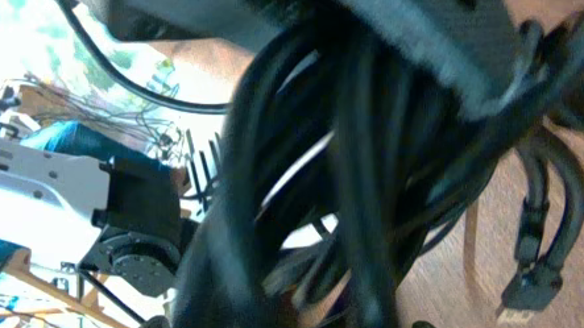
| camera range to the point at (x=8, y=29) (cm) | 205 |
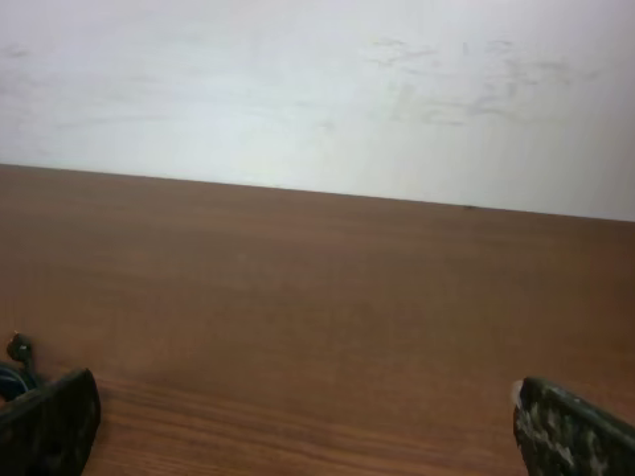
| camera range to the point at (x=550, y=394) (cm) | 8 |
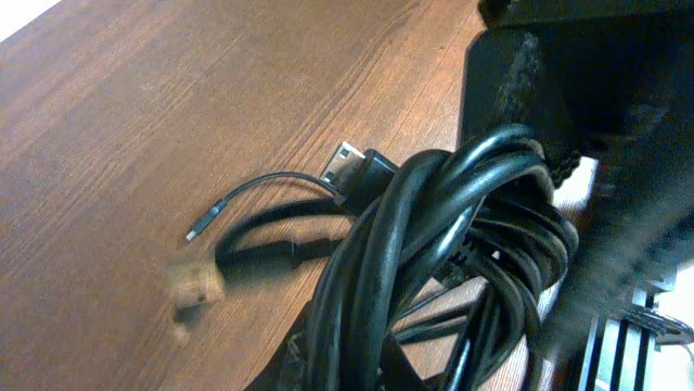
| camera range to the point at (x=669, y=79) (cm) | 9 |
